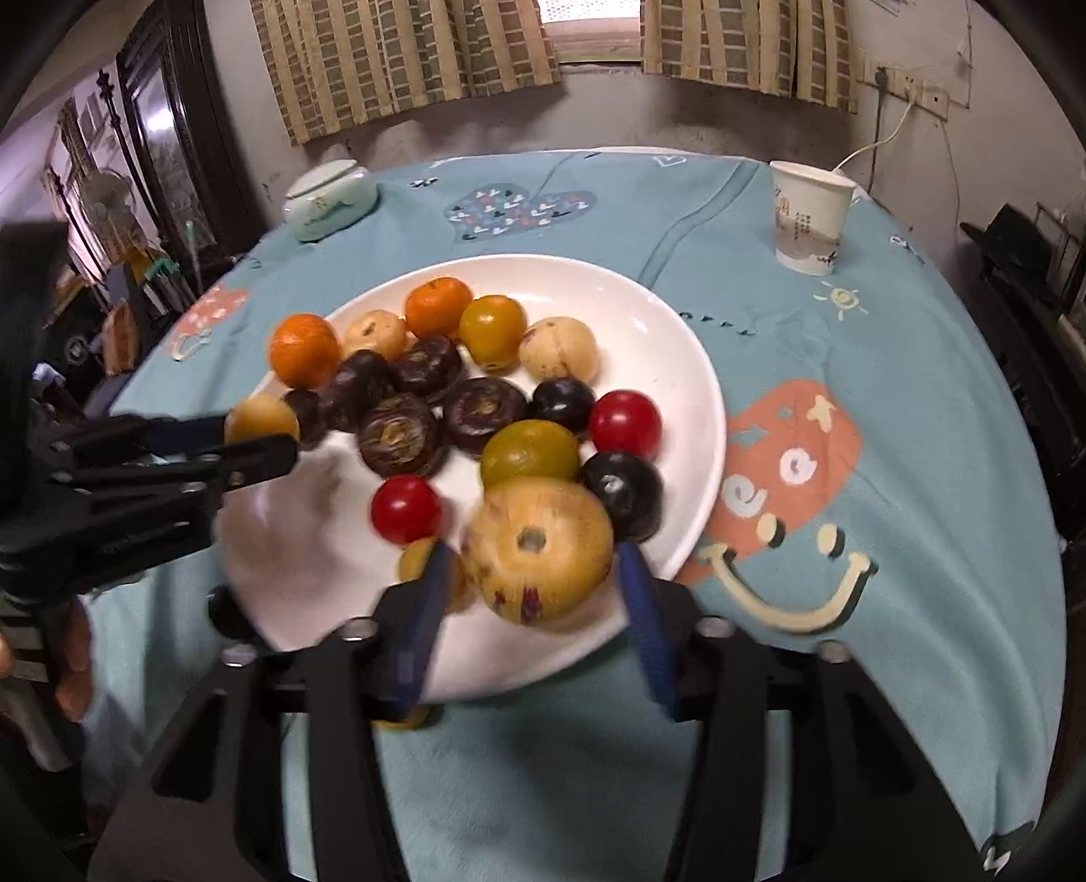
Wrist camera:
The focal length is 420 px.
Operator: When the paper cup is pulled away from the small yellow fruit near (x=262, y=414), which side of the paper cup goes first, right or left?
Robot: right
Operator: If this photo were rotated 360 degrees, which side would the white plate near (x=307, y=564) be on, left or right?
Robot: left
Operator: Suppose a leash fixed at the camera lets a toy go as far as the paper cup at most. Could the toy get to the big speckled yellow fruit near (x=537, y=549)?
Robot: yes
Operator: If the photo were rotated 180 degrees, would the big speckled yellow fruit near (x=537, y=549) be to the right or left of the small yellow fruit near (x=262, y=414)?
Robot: left
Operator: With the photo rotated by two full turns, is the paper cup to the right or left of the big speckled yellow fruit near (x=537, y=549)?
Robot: right
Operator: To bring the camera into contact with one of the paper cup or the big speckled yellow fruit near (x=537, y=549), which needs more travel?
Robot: the paper cup
